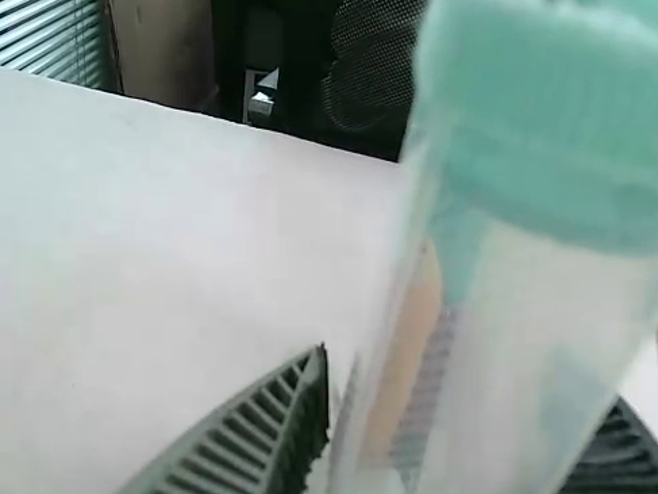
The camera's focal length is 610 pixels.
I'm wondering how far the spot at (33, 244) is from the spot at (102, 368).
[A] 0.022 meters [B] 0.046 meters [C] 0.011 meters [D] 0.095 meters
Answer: D
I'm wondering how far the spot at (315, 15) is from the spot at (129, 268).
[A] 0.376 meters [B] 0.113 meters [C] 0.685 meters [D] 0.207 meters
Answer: A
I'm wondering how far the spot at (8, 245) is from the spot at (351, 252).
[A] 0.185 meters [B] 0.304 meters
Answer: A
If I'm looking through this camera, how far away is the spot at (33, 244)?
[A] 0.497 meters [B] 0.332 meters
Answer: B
